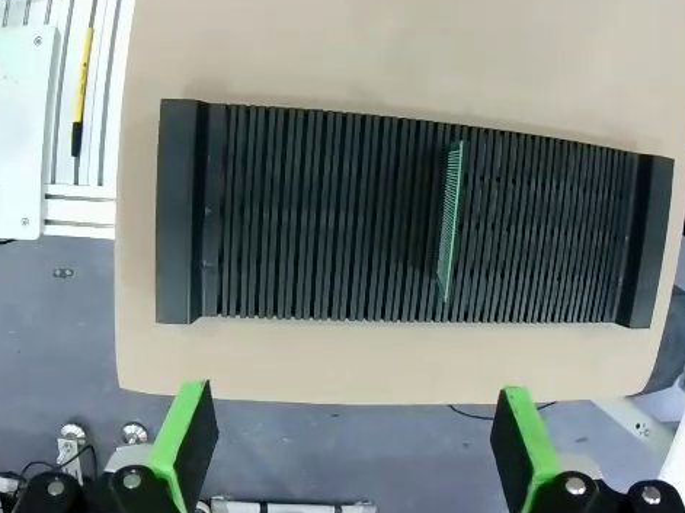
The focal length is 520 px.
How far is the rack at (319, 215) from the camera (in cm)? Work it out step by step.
Physical span ≈ 17.8 cm
Edge pixels: (410, 322), (416, 120)
Apparent span = √((416 - 410)² + (322 - 120)²) = 202 px
Distance from the camera = focal length · physical span / apparent span = 520 · 17.8 / 202 = 45.8 cm
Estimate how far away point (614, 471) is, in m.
1.729
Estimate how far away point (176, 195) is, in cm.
38.7
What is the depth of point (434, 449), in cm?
154.9
